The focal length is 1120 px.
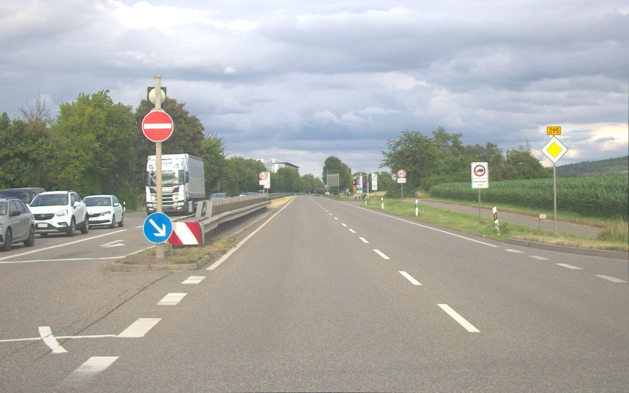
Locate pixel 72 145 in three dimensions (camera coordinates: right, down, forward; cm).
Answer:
(-1657, -321, 7769)

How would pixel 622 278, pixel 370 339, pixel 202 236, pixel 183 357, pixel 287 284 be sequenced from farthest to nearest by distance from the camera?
pixel 202 236 → pixel 622 278 → pixel 287 284 → pixel 370 339 → pixel 183 357

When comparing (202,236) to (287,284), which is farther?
(202,236)

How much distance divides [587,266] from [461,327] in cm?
1134

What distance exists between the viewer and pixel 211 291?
16.7m

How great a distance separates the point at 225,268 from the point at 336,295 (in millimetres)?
5156

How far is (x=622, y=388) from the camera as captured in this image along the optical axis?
29.3 ft

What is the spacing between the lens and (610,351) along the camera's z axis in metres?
11.0

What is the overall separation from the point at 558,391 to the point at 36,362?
4.57m

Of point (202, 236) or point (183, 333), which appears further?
point (202, 236)

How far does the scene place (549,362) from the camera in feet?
33.6

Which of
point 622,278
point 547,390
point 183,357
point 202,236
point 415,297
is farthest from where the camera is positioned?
point 202,236

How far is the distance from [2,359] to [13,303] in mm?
5263

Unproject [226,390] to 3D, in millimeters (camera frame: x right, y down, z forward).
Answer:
(-666, 1519, 8663)

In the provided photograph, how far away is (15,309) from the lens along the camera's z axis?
1449cm

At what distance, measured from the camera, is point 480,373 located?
953cm

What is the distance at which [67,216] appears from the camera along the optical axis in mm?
39108

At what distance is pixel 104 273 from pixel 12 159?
5224 cm

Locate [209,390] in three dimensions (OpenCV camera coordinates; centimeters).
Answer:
(-79, 152, 867)

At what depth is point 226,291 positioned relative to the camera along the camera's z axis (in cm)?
1683

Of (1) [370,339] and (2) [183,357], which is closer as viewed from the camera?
(2) [183,357]

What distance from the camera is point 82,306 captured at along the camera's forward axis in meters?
14.7

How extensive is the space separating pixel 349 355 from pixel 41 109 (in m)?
62.9
